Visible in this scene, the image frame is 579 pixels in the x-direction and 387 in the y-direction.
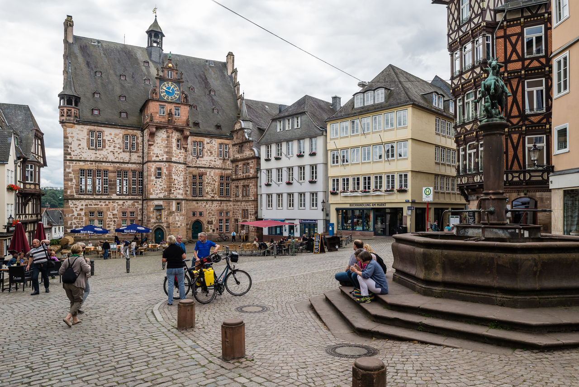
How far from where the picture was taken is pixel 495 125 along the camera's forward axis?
32.8 ft

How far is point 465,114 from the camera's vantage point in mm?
27812

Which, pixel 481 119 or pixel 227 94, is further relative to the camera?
pixel 227 94

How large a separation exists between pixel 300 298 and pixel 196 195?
38889 mm

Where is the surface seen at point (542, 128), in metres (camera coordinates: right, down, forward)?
(14.59, -3.74, 23.62)

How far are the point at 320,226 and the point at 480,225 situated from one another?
29.8 m

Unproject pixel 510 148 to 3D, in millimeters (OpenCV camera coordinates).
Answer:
(13198, -2694, 24531)

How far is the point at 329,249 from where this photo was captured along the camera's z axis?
1046 inches

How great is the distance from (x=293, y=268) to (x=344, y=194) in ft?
68.9

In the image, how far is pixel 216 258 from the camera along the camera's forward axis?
1100cm

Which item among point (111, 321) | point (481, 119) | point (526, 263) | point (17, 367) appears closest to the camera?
point (17, 367)

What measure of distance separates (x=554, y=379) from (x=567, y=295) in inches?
112

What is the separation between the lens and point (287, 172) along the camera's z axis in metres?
42.7

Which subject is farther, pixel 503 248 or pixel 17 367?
pixel 503 248

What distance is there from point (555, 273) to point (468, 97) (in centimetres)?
2276

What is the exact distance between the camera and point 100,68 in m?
46.1

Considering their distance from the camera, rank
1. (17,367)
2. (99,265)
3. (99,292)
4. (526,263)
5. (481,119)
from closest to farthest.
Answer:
(17,367) < (526,263) < (481,119) < (99,292) < (99,265)

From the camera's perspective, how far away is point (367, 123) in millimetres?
36438

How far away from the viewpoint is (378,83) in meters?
37.1

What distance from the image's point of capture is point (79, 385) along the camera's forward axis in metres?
5.40

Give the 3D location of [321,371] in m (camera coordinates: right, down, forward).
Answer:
(0.44, 2.48, 5.71)

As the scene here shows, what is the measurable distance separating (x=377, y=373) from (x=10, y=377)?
507 cm

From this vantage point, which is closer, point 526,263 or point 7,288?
point 526,263
